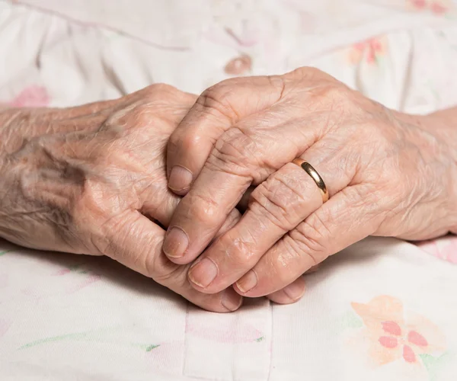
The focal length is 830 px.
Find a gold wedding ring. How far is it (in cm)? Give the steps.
Location: (314, 177)
Edges: (298, 158), (327, 200)
Span in pixels = √((327 - 298)² + (200 - 158)²) = 51 px
Real span ≈ 2.0 cm
Depth = focal length · real span / span in pixels = 830 · 2.0 / 51 = 32.5 cm
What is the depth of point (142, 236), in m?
0.332
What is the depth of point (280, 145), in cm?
33.2
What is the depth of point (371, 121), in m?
0.351
